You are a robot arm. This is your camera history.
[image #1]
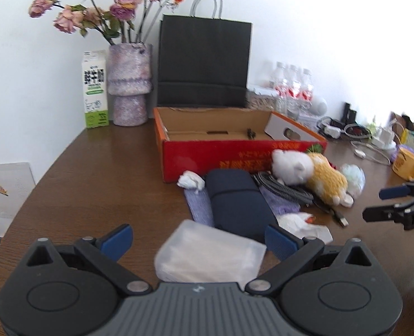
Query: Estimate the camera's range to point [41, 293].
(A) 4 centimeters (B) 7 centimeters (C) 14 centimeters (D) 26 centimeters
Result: (A) 4 centimeters
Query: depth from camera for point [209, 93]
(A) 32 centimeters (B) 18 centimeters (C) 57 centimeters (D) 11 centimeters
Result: (C) 57 centimeters
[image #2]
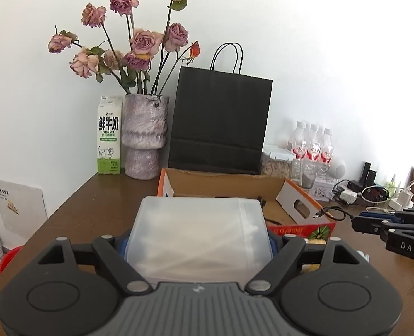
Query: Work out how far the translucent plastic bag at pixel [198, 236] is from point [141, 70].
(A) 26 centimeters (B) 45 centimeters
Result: (B) 45 centimeters
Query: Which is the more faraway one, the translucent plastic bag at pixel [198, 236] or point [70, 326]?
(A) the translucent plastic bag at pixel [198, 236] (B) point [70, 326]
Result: (A) the translucent plastic bag at pixel [198, 236]
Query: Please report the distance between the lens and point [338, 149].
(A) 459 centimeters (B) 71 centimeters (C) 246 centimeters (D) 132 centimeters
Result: (B) 71 centimeters
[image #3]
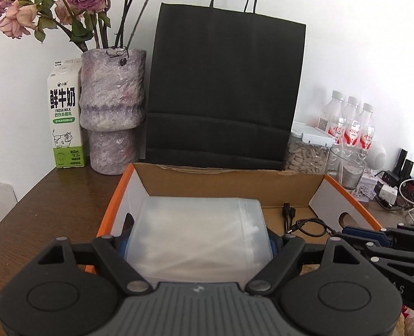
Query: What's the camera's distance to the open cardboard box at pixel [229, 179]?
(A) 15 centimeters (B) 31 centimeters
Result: (B) 31 centimeters
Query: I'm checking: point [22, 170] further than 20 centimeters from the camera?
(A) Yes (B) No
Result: (A) Yes
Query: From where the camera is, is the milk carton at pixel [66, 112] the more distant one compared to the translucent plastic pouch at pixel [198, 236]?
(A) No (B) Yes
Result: (B) Yes
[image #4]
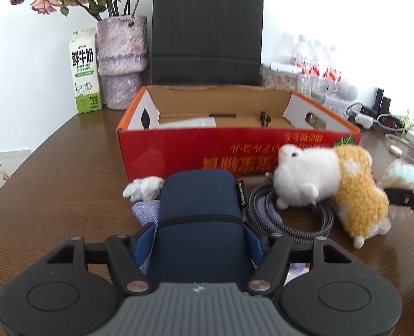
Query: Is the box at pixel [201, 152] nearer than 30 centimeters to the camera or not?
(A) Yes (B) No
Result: (A) Yes
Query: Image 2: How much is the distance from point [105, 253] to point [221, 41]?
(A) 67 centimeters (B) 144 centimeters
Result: (A) 67 centimeters
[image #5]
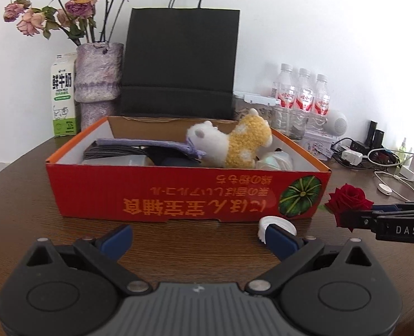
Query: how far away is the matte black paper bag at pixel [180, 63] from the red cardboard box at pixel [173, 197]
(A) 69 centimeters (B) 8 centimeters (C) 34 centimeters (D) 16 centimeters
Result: (C) 34 centimeters
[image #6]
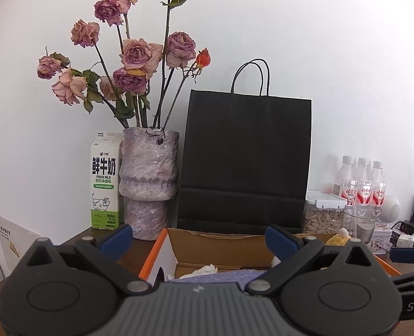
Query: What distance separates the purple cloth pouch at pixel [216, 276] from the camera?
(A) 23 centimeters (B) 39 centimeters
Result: (A) 23 centimeters
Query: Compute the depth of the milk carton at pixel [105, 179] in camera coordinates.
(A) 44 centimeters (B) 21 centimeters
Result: (A) 44 centimeters
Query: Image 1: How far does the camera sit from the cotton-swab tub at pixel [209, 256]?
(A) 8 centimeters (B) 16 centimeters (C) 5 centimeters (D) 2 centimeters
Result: (B) 16 centimeters
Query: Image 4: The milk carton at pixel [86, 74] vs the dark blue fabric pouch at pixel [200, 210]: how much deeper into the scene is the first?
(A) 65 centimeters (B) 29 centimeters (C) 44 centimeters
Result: (B) 29 centimeters
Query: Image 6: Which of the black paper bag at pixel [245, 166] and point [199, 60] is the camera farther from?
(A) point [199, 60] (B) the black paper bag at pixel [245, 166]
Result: (B) the black paper bag at pixel [245, 166]
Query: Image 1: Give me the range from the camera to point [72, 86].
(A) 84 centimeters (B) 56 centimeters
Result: (B) 56 centimeters
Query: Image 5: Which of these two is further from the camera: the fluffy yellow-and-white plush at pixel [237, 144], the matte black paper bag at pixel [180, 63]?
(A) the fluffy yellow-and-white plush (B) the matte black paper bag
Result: (B) the matte black paper bag
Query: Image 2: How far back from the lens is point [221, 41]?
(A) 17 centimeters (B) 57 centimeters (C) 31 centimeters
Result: (B) 57 centimeters
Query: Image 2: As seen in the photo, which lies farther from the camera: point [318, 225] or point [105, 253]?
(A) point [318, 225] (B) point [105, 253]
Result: (A) point [318, 225]
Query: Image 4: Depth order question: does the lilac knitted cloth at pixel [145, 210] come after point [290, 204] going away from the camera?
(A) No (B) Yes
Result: (A) No
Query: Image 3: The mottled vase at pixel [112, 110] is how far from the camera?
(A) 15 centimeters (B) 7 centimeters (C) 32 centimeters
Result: (C) 32 centimeters
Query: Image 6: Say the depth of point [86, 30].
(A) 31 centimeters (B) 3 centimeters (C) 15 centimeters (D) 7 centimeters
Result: (A) 31 centimeters
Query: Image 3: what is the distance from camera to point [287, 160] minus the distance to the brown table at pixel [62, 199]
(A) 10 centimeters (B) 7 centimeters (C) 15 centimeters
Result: (A) 10 centimeters
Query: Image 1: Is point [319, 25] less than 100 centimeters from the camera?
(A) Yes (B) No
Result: (A) Yes
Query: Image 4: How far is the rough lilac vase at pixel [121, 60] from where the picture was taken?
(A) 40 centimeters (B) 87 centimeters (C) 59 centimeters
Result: (A) 40 centimeters
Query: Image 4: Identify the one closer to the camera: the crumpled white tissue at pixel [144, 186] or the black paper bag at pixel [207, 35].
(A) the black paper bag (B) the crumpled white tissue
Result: (B) the crumpled white tissue
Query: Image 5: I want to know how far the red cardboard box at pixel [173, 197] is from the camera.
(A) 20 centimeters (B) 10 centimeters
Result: (A) 20 centimeters
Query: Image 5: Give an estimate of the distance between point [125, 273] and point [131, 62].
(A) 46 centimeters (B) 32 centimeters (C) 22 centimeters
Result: (A) 46 centimeters
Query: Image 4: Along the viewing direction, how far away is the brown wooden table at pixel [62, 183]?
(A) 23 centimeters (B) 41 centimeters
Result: (A) 23 centimeters
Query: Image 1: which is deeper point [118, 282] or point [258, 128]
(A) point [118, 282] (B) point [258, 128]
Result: (B) point [258, 128]
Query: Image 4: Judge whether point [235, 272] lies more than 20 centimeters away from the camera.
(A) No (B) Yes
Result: (A) No
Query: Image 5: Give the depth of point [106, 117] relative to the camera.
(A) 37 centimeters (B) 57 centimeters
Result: (A) 37 centimeters
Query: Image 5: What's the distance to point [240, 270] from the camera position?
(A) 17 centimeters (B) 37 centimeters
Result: (A) 17 centimeters
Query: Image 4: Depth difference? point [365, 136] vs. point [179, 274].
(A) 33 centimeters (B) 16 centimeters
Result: (A) 33 centimeters
